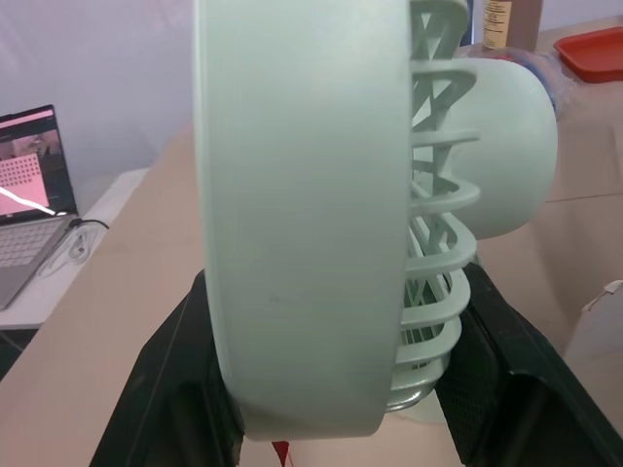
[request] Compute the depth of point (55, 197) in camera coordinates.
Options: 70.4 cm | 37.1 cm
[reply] 70.4 cm
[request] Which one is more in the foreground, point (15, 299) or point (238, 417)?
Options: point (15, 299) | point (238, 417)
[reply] point (238, 417)
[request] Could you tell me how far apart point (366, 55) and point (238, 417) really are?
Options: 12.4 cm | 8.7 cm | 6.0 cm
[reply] 6.0 cm
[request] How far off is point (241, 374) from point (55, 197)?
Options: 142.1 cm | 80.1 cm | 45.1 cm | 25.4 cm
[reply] 80.1 cm
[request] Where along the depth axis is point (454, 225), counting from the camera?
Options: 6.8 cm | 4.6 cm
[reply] 6.8 cm
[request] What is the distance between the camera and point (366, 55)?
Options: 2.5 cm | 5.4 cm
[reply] 5.4 cm
